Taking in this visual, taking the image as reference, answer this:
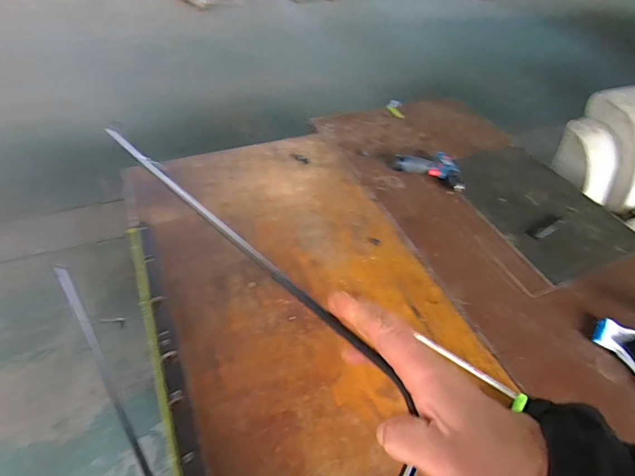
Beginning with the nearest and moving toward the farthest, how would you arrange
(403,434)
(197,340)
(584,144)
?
(403,434)
(197,340)
(584,144)

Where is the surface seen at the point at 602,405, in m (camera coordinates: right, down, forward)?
(0.586, 0.343, 0.801)

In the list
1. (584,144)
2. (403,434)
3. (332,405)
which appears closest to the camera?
(403,434)

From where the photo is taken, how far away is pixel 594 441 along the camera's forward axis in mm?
291

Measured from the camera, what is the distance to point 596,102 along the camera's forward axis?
159.8 cm

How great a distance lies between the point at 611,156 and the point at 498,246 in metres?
0.745

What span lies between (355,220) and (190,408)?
2.055 feet

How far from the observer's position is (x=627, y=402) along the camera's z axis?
79.4cm

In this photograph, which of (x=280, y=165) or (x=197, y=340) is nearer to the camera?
(x=197, y=340)

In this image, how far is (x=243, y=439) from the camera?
0.744 metres

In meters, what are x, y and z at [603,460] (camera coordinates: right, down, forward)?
(0.208, 0.162, 0.284)

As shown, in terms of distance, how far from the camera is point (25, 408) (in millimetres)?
1526

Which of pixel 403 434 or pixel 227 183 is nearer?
pixel 403 434

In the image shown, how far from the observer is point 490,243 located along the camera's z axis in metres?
1.111

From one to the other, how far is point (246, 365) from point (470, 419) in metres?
0.642

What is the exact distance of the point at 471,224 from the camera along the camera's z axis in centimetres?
115.8

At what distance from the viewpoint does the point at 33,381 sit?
1.568 meters

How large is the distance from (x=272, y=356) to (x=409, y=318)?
1.036 ft

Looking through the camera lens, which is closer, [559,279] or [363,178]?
[559,279]

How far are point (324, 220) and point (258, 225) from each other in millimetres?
181

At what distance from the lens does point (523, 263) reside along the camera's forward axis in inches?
41.74

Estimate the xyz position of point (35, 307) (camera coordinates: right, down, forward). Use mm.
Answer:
(-1121, 277, 1758)

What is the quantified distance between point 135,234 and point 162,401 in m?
0.472
